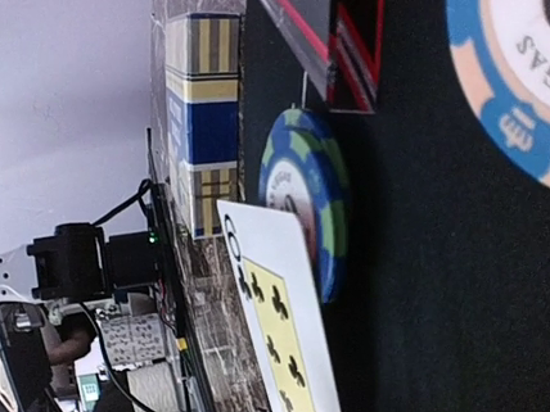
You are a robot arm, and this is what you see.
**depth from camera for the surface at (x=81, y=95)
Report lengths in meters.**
Around 0.557 m.

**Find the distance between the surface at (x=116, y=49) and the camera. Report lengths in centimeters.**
Around 53.4 cm.

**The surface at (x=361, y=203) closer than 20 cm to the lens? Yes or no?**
Yes.

